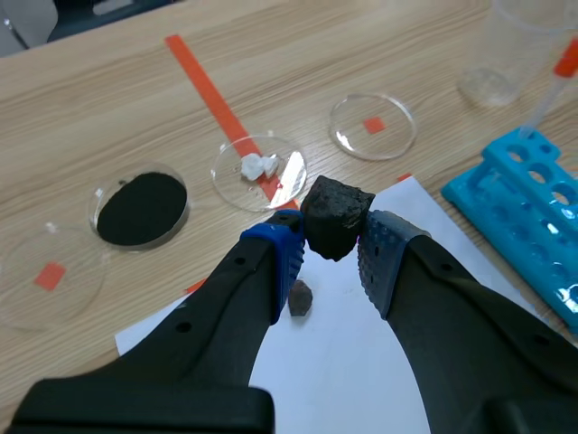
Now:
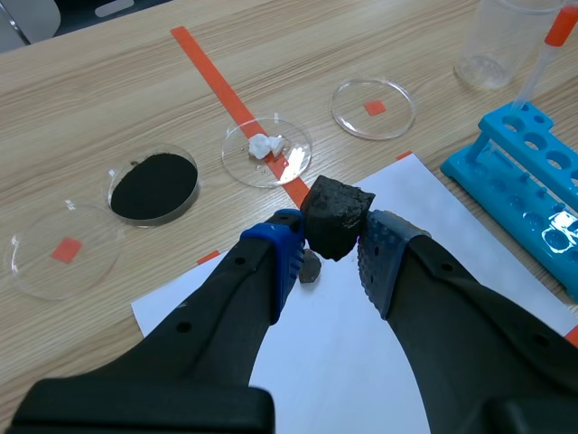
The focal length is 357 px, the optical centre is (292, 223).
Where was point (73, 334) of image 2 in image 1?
[53, 367]
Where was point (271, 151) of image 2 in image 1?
[264, 172]
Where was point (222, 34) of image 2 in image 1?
[218, 43]
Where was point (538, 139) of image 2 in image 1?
[544, 169]
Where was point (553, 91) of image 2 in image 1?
[560, 109]
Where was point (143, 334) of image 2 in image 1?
hidden
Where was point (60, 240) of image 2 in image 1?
[44, 265]
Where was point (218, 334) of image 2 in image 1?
on the gripper
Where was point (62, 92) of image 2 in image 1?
[51, 104]
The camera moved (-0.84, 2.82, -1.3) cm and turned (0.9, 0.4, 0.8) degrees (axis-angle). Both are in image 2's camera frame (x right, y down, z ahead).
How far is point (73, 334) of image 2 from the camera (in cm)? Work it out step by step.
Same point in image 1: (53, 367)
Lens distortion: small
Corrected for the turn = (53, 367) rotated by (-0.9, -0.4, -0.8) degrees = (50, 378)
Shift in y = 378 - 334 = 44 px
Pixels from centre = 378 - 223 = 155 px
Depth = (focal length * move down - pixels from centre * move ahead) / shift = (357 * 2.82 - 155 * (-1.3)) / 44 = (1006.74 - (-201.5)) / 44 = 1208.24 / 44 = 27.5 cm
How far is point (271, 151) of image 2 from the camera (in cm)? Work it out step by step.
Same point in image 1: (264, 172)
Lens distortion: small
Corrected for the turn = (264, 172) rotated by (-0.9, -0.4, -0.8) degrees = (261, 178)
Shift in y = 178 - 151 = 27 px
Pixels from centre = 178 - 223 = -45 px
Depth = (focal length * move down - pixels from centre * move ahead) / shift = (357 * 2.82 - (-45) * (-1.3)) / 27 = (1006.74 - 58.5) / 27 = 948.24 / 27 = 35.1 cm
